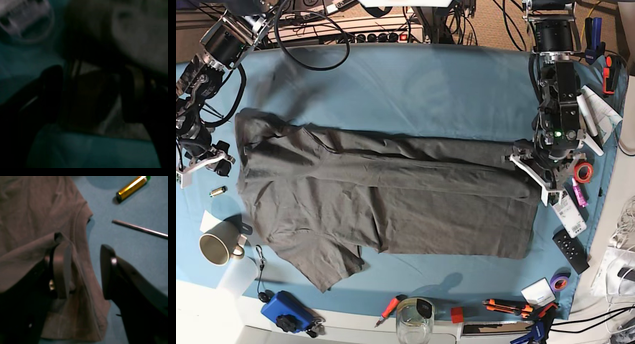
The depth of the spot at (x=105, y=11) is 10.7 cm.
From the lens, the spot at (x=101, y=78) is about 12.1 cm away.
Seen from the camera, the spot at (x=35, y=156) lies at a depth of 13.6 cm.
